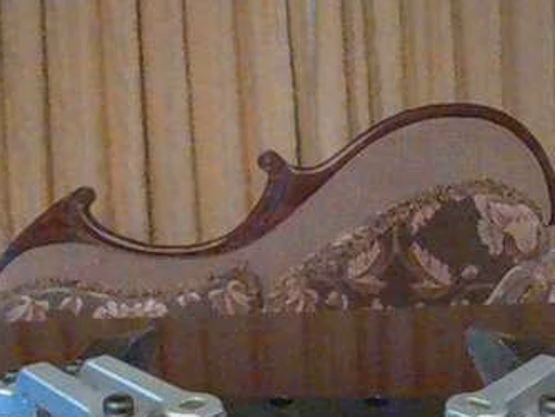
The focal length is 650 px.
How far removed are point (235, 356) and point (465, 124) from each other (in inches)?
54.74

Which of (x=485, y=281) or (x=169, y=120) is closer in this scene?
(x=485, y=281)

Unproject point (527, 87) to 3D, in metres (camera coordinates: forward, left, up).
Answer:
(2.307, -0.894, 0.433)

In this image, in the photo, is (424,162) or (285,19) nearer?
(424,162)

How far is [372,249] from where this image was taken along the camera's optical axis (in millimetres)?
1593

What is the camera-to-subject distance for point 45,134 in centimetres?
240.7

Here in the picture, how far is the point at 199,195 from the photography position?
2404 mm

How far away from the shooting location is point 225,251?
6.137ft

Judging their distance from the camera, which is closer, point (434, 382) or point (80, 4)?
point (434, 382)

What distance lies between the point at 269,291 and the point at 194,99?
3.028 ft

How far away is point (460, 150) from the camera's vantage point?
1.78 meters

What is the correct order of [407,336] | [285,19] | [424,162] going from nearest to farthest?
[407,336]
[424,162]
[285,19]

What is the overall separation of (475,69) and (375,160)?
76.7 cm

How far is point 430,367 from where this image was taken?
53.7 cm

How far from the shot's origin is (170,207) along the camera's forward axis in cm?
241.1

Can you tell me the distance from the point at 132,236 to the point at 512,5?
1.60m

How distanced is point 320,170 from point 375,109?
0.58 meters

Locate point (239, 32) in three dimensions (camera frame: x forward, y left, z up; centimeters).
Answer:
(232.1, 13.6, 63.1)

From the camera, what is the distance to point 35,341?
65.9 centimetres

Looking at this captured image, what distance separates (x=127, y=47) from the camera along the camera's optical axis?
2.35 m

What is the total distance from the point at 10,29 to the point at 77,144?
0.48m

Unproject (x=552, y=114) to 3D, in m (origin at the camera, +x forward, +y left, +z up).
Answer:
(2.306, -0.983, 0.337)

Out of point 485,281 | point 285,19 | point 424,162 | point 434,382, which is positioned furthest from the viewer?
point 285,19
